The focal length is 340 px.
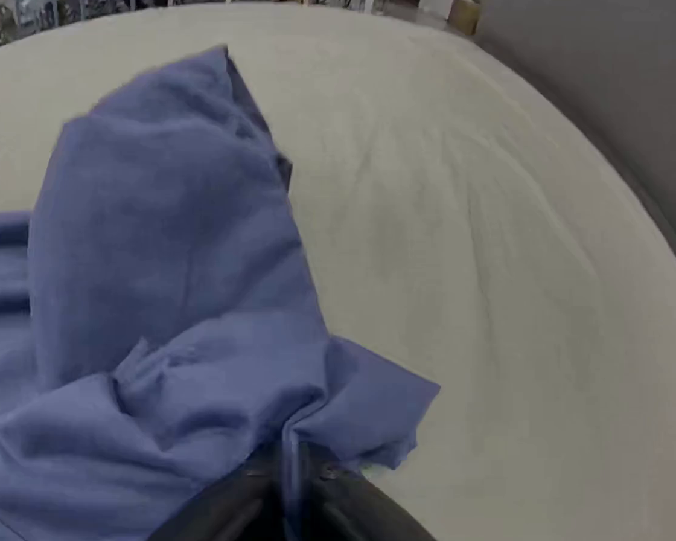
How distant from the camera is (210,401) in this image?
0.271 feet

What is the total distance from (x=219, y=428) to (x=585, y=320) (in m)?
0.234

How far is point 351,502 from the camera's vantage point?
0.068 m

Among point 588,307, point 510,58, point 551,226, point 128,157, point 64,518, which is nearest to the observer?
point 64,518

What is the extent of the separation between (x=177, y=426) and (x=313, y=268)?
0.112 metres

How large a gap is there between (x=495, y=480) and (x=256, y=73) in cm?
40.3

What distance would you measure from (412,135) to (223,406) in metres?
0.278

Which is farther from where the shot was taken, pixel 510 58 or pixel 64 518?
pixel 510 58

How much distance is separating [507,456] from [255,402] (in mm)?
125

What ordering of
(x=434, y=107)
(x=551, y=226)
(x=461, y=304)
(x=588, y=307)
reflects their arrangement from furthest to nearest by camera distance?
(x=434, y=107) → (x=551, y=226) → (x=588, y=307) → (x=461, y=304)

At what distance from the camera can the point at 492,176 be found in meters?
0.277

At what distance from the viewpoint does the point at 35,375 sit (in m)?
0.085

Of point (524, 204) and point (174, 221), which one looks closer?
point (174, 221)

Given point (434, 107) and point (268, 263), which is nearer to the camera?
point (268, 263)

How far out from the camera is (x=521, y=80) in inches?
22.89

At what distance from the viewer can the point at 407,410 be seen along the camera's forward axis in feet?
0.344

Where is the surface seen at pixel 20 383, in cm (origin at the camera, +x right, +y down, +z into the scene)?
(-11.3, 3.8, 8.2)

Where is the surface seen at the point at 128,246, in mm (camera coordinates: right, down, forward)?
(-66, -9, 95)

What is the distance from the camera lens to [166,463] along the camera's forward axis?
72 millimetres

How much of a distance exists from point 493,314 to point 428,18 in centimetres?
592.0

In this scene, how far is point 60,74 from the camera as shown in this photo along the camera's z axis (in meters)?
0.318

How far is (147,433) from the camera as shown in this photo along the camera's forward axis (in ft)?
0.246

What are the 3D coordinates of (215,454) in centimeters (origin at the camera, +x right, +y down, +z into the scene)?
(-3.1, 4.8, 7.6)
